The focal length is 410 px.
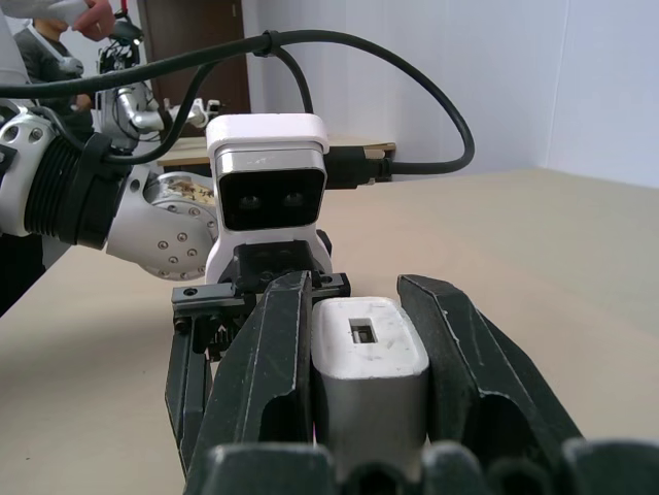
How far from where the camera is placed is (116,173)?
21.5cm

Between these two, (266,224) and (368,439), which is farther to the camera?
(266,224)

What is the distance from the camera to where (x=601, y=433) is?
18.0 centimetres

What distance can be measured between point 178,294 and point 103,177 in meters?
0.092

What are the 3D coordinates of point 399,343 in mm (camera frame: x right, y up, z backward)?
(14, -19, -79)

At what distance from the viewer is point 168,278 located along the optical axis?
24.2cm

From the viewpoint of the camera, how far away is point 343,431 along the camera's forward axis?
73mm

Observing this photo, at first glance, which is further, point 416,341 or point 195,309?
point 195,309

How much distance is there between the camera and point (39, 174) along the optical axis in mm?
201

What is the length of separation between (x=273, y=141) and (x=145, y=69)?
6.9cm

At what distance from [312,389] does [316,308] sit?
21 millimetres

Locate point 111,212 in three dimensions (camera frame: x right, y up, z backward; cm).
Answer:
(-11.5, 1.9, -21.7)

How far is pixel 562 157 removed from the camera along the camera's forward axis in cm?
78.4

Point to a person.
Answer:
(41,52)

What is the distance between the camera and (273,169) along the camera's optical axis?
0.150 metres

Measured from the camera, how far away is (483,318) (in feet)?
0.237

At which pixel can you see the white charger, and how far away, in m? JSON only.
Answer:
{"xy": [370, 362], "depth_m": 0.074}

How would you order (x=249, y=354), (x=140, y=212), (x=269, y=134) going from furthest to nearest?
(x=140, y=212), (x=269, y=134), (x=249, y=354)

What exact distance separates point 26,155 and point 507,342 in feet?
0.746
